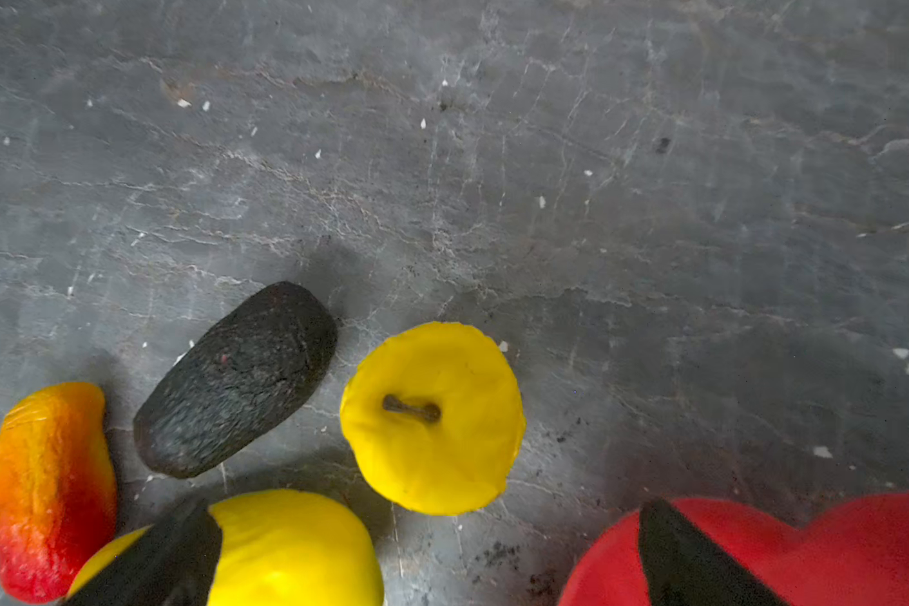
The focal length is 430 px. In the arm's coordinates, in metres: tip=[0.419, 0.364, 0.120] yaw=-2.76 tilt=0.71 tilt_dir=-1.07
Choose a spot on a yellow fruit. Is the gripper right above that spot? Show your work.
Yellow fruit: at (434, 424)
Spot straight below the gripper: (446, 466)
Gap right in the picture ~ -0.004 m
Gap up in the picture ~ 0.012 m
Picture right, in the arm's axes = (cos(yaw), sin(yaw)) = (cos(-2.76), sin(-2.76)) = (-0.928, -0.372)
Picture up, in the arm's axes = (-sin(yaw), cos(yaw)) = (0.372, -0.928)
Move = gap right * picture right + gap up * picture up = -0.004 * (-0.928, -0.372) + 0.012 * (0.372, -0.928) = (0.008, -0.010) m
New position = tip + move = (0.419, 0.364) + (0.008, -0.010) = (0.427, 0.354) m
Length of the move = sqrt(0.008**2 + (-0.010)**2) = 0.013 m
Lined up (within 0.02 m)? 0.013 < 0.02, so yes
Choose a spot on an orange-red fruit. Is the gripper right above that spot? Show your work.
Orange-red fruit: at (51, 472)
Spot straight below the gripper: (446, 466)
Gap right in the picture ~ -0.170 m
Gap up in the picture ~ -0.010 m
Picture right, in the arm's axes = (cos(yaw), sin(yaw)) = (cos(-2.76), sin(-2.76)) = (-0.928, -0.372)
Picture up, in the arm's axes = (-sin(yaw), cos(yaw)) = (0.372, -0.928)
Move = gap right * picture right + gap up * picture up = -0.170 * (-0.928, -0.372) + (-0.010) * (0.372, -0.928) = (0.154, 0.073) m
New position = tip + move = (0.419, 0.364) + (0.154, 0.073) = (0.573, 0.437) m
Length of the move = sqrt(0.154**2 + 0.073**2) = 0.170 m
Lined up (within 0.02 m)? 0.170 >= 0.02, so no
